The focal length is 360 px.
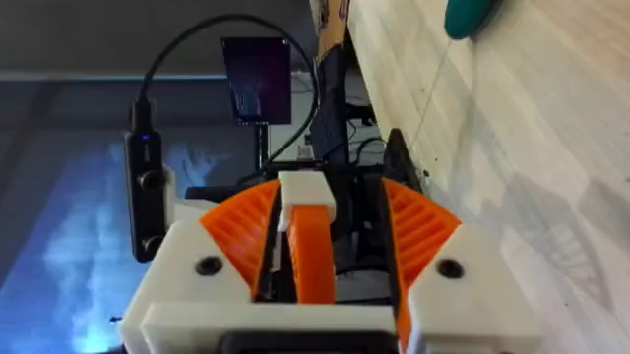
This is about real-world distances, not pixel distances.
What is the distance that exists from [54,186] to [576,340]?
3.189 metres

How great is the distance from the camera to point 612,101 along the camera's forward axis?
193 mm

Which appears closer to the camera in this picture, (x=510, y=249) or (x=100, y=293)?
(x=510, y=249)

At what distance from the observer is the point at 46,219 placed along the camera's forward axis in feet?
8.146

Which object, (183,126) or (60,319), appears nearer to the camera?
(60,319)

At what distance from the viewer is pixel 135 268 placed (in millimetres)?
2388

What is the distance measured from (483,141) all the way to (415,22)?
0.214 meters

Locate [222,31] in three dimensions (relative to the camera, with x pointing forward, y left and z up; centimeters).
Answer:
(311.8, 83.1, 121.6)

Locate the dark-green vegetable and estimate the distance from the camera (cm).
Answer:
(473,15), 28.9 cm

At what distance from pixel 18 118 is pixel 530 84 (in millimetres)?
3787

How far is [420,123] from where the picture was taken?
441 mm

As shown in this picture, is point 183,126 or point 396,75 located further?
point 183,126

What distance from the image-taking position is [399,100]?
1.685ft

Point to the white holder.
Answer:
[305,187]

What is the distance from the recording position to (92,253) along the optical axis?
2398 mm

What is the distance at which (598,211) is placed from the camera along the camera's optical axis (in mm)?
203

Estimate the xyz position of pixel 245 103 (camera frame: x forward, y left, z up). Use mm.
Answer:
(2187, 446, 416)

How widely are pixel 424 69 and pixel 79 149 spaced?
3.147 metres

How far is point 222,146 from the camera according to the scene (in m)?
3.003
